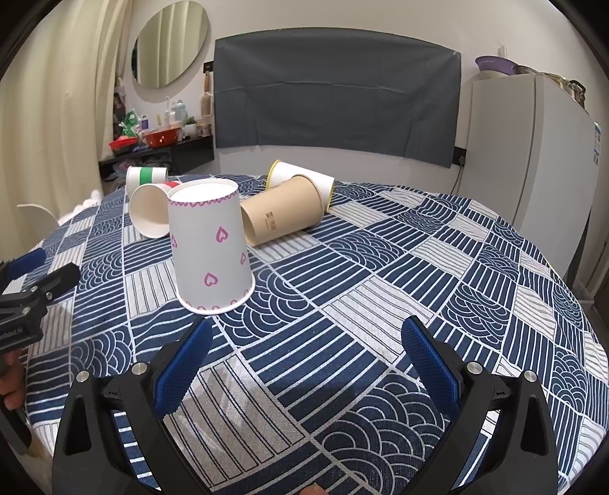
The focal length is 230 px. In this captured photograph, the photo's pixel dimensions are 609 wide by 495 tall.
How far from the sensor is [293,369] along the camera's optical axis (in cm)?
13.9

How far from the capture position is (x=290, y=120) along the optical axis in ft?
3.058

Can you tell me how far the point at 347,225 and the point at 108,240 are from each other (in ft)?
1.188

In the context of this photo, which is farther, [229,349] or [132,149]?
[132,149]

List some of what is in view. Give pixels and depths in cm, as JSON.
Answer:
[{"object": "patterned tablecloth", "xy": [381, 304], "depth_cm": 19.1}]

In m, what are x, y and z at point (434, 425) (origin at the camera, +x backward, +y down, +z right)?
(-0.097, 0.106, 0.081)

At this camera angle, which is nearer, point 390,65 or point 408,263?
point 408,263

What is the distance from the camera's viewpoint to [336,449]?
93 mm

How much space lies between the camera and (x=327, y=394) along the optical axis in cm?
12.3

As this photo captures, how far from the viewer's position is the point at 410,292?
0.204m

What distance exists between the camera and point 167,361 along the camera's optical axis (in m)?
0.066

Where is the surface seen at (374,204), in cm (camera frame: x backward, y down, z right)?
(-39.5, -8.6, 12.6)

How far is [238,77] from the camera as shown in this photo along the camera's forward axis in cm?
84.4

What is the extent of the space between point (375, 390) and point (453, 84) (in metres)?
1.205

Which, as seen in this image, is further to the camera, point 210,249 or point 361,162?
point 361,162

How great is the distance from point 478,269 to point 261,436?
29.4 centimetres

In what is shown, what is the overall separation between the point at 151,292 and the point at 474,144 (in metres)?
1.199

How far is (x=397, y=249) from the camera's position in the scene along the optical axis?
10.60 inches
